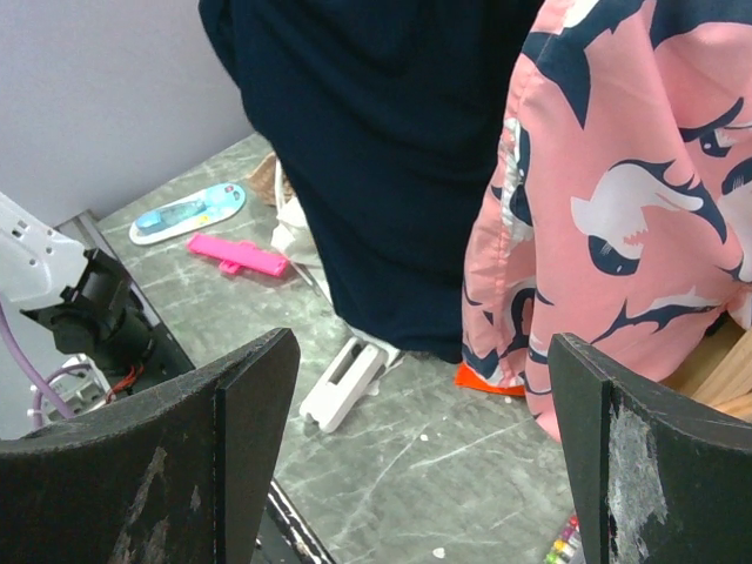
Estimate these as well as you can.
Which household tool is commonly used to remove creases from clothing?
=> A clothes iron
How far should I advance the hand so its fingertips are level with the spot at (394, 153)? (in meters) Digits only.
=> 0.222
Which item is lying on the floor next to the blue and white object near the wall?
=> A bright pink plastic object is lying next to it.
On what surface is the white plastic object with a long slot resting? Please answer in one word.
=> Floor
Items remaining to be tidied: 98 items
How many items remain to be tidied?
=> There are 98 items remaining to be tidied.
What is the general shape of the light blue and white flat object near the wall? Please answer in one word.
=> Oval
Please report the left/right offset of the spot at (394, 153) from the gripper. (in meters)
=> 0.030 left
